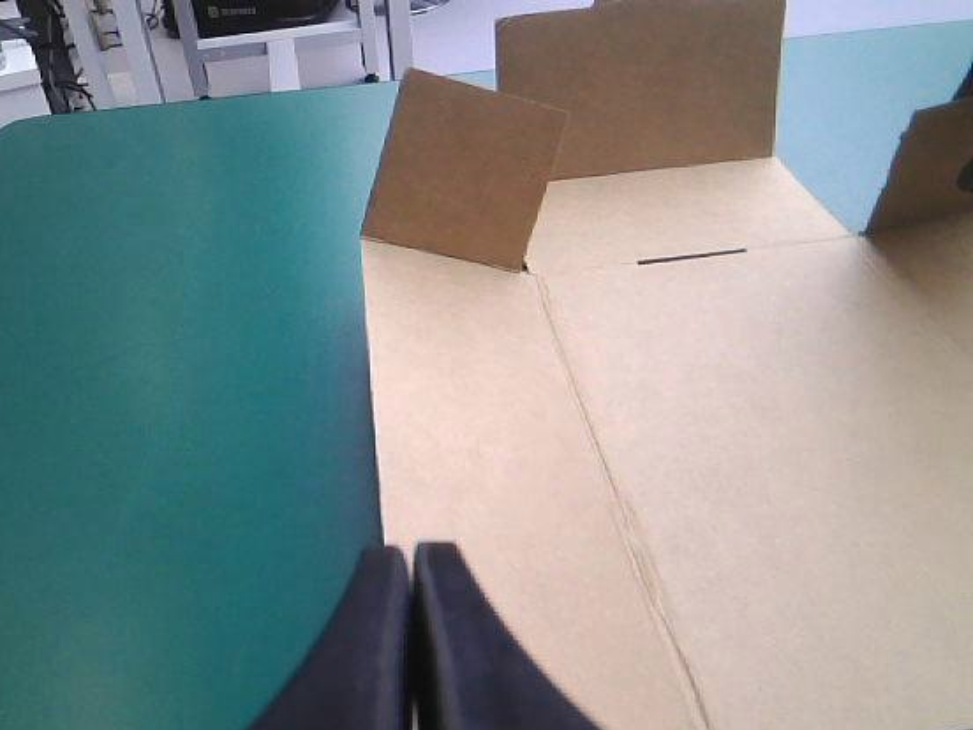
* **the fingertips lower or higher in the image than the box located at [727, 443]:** lower
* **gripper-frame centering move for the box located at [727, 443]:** right: 5.4 inches, down: 3.3 inches
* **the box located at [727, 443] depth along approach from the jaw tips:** 9.3 inches
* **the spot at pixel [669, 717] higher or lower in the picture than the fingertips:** lower
